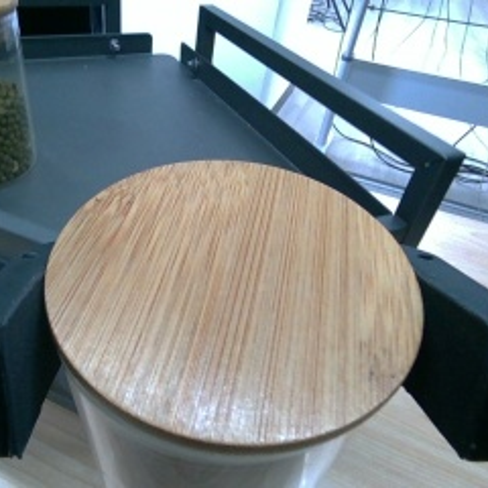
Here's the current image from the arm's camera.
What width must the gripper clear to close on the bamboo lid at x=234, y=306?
Best guess: 0.062 metres.
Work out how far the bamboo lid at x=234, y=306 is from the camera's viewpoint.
It's 0.072 metres away.
